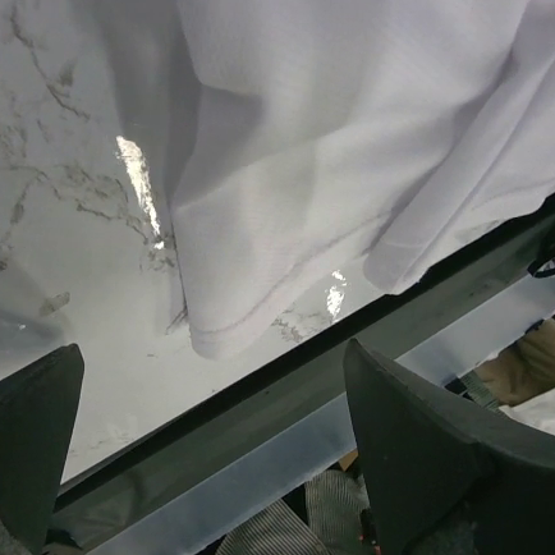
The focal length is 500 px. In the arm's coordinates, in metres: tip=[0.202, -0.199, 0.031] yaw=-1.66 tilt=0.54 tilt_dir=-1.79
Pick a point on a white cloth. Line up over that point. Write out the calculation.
White cloth: pixel (461, 77)
Where the gripper would land: (167, 290)
Gap right in the image ≈ 0.085 m
Gap up in the image ≈ 0.057 m
Image right, in the arm's axes = (cos(yaw), sin(yaw)) = (cos(-1.66), sin(-1.66)) = (-0.089, -0.996)
Image up, in the arm's axes = (-sin(yaw), cos(yaw)) = (0.996, -0.089)
Move = gap right * image right + gap up * image up = 0.085 * (-0.089, -0.996) + 0.057 * (0.996, -0.089) = (0.049, -0.090) m
New position = tip + move = (0.202, -0.199) + (0.049, -0.090) = (0.251, -0.289) m
Distance to move = sqrt(0.049^2 + (-0.090)^2) = 0.102 m
Lined up already (within 0.02 m)? 0.102 >= 0.02, so no
